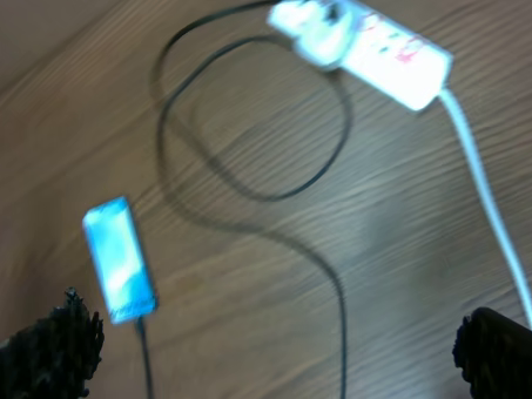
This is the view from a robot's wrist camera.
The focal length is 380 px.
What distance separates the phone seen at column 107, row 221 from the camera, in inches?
20.4 in
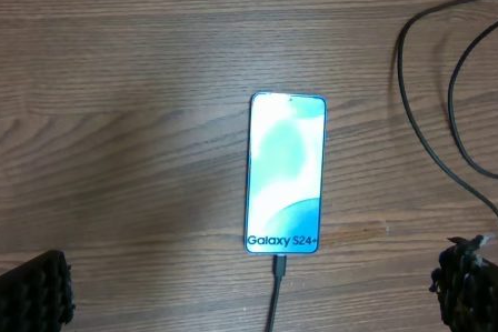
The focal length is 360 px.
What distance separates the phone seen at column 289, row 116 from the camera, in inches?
13.9 in
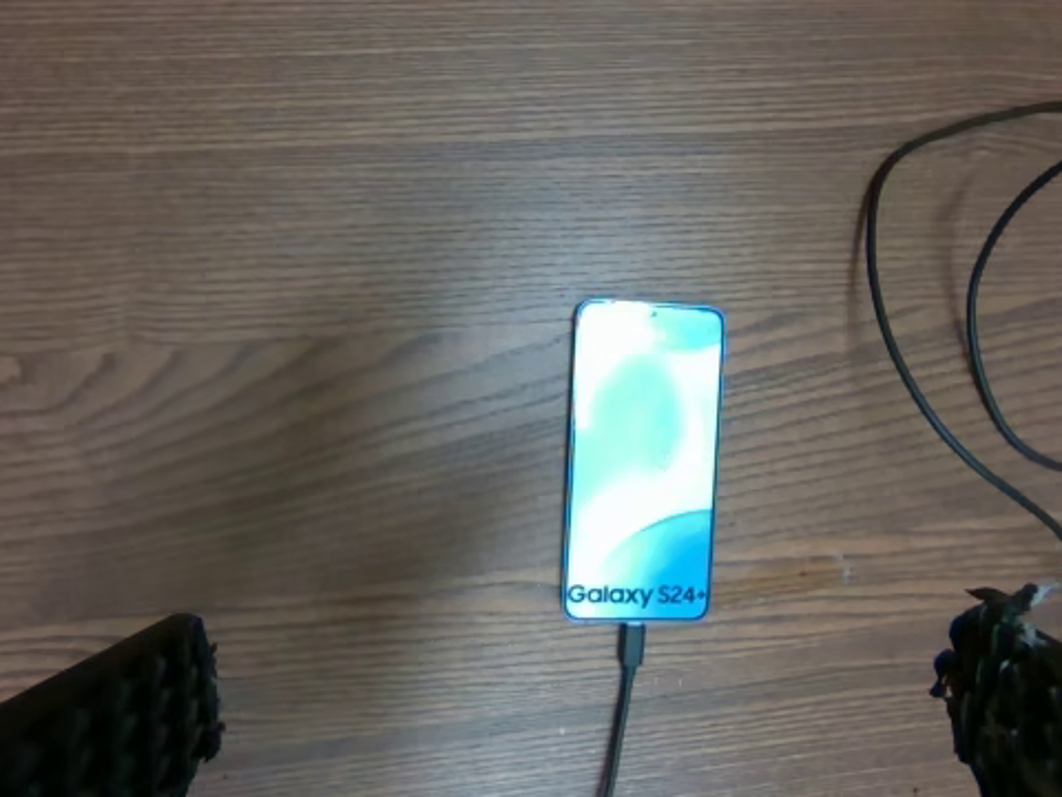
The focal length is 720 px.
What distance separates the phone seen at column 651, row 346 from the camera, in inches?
13.9 in
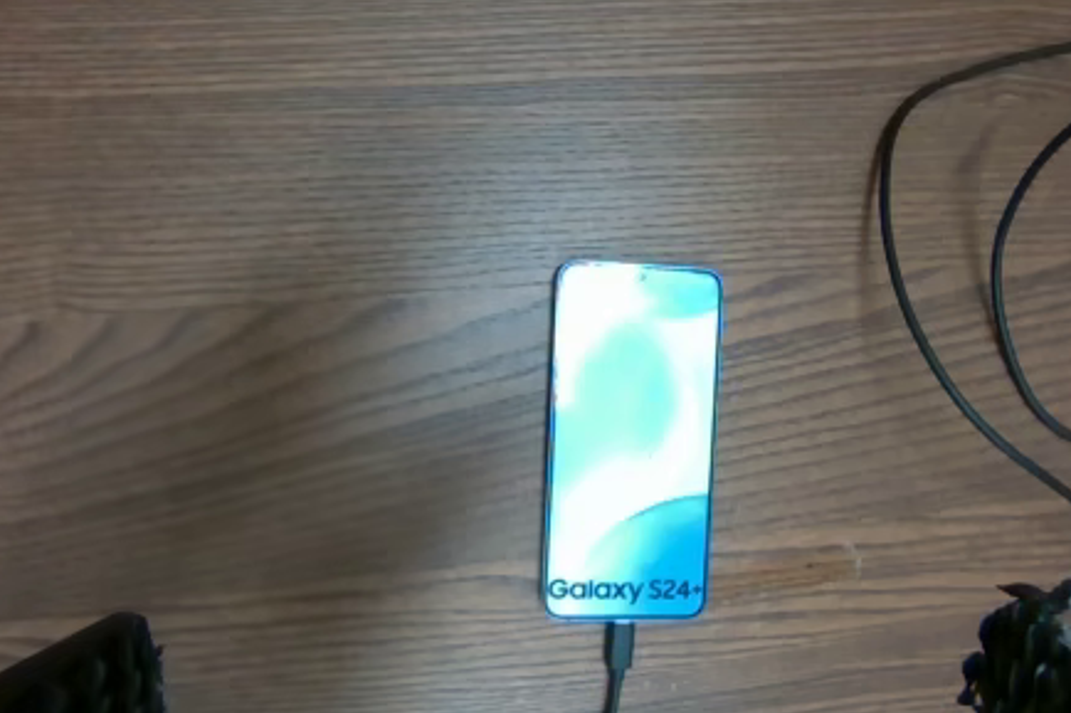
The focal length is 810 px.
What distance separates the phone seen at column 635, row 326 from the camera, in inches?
13.9 in
